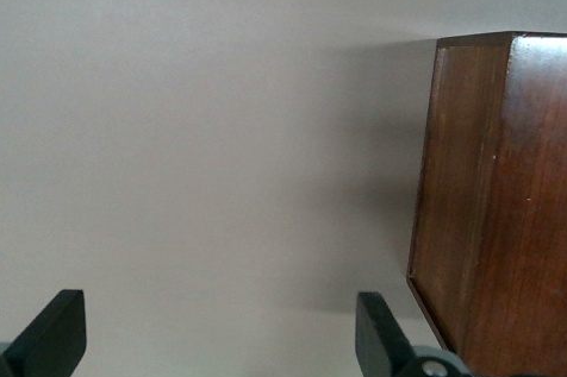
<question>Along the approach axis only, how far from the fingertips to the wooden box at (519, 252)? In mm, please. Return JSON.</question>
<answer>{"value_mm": 268}</answer>
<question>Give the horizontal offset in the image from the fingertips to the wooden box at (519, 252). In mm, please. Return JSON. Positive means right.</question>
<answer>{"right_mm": 268}</answer>
